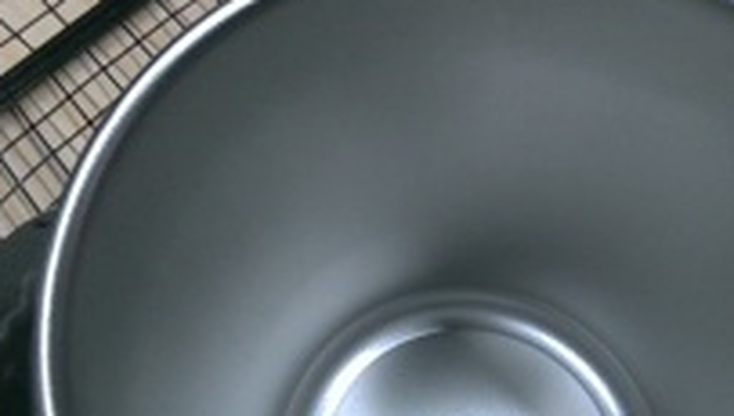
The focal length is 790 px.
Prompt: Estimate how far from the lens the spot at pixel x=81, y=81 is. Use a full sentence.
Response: The spot at pixel x=81, y=81 lies at roughly 23.9 centimetres from the camera.

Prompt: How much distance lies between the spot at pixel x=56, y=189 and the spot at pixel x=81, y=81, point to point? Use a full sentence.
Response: The direct distance between the spot at pixel x=56, y=189 and the spot at pixel x=81, y=81 works out to 3.5 centimetres.

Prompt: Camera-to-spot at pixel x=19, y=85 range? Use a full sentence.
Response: The spot at pixel x=19, y=85 is at a depth of 23.9 centimetres.

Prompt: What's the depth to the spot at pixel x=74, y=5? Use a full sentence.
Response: The spot at pixel x=74, y=5 lies at roughly 25.2 centimetres from the camera.

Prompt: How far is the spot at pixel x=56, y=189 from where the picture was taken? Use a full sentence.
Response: From the viewpoint of this photo, the spot at pixel x=56, y=189 is 22.8 centimetres away.

